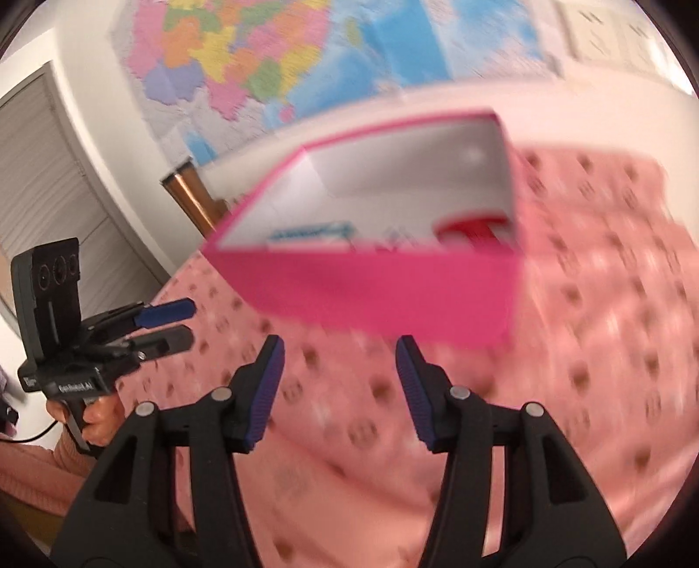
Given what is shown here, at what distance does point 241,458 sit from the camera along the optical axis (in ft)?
0.469

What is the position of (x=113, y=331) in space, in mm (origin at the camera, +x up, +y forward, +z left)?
(-49, 164, 191)

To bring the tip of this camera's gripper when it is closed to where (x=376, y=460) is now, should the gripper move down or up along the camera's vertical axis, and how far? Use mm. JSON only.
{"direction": "down", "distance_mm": 84}

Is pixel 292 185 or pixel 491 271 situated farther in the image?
pixel 292 185

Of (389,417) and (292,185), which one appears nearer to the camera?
(389,417)

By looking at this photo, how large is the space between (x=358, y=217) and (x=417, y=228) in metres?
0.099

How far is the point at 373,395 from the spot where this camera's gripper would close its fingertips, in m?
0.077

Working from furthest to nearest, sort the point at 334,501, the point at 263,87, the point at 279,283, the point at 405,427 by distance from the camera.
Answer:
the point at 263,87, the point at 279,283, the point at 405,427, the point at 334,501

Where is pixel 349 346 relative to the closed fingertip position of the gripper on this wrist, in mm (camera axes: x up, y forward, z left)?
(-25, 94, -7)

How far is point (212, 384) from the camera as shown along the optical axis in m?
0.245

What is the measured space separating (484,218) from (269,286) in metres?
0.223

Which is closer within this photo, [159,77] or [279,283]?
[279,283]

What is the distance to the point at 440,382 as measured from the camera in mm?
80

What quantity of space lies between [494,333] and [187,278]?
0.517 m

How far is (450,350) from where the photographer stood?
0.182m

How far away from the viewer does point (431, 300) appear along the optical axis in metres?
0.158

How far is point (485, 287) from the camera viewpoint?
0.131 metres

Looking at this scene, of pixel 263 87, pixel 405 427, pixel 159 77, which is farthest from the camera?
pixel 159 77

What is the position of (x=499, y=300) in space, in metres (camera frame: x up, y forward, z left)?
(-0.015, 0.132, -0.090)

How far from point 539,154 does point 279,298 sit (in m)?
0.349

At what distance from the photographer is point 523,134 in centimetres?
25.3

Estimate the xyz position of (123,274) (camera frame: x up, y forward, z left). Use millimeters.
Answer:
(0, 1105, 1158)

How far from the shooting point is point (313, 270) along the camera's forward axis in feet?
0.622

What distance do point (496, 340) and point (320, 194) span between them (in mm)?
349

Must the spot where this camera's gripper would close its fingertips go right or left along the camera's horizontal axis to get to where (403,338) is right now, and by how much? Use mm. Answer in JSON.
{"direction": "right", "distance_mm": 26}

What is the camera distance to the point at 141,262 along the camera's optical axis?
1.186 m

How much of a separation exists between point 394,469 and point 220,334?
0.836 feet
